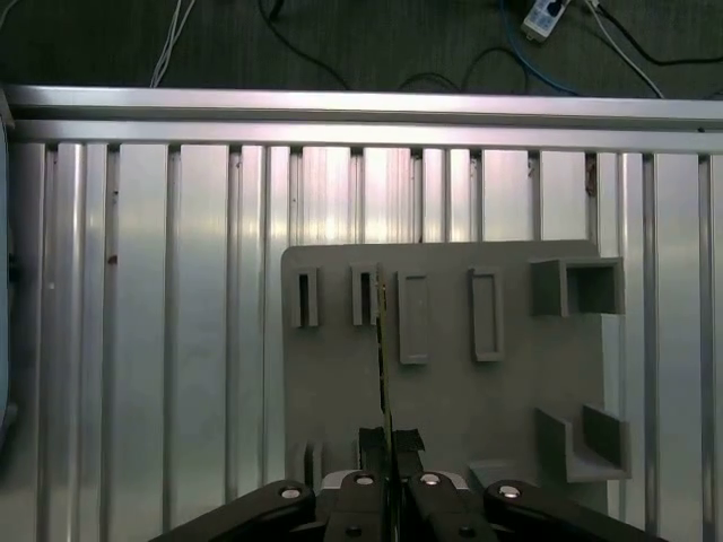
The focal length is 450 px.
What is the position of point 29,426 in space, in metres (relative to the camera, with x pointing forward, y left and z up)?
(0.282, 0.210, -0.095)

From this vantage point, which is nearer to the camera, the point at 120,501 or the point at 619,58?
the point at 120,501

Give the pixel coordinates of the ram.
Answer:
[381,361]

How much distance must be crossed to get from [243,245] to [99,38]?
118.7 centimetres

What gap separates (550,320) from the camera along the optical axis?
0.29m

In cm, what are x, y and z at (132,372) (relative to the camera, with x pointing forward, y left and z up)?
(28.6, 14.6, -6.1)

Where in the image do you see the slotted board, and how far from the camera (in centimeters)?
[475, 407], 28.7 centimeters

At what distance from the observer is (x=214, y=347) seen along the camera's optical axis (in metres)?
0.29

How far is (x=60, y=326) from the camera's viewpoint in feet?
0.94

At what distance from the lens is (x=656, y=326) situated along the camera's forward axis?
0.30m

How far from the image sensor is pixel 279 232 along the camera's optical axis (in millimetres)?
293

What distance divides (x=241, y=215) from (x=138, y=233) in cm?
6.8

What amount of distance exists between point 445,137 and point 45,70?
127.0cm

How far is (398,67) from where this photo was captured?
1155 mm

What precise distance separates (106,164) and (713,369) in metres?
0.43

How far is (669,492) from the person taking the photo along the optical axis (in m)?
0.30

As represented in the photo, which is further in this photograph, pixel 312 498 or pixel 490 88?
pixel 490 88

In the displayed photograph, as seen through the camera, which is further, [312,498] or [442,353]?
[442,353]

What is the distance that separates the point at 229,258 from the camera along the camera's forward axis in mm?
292
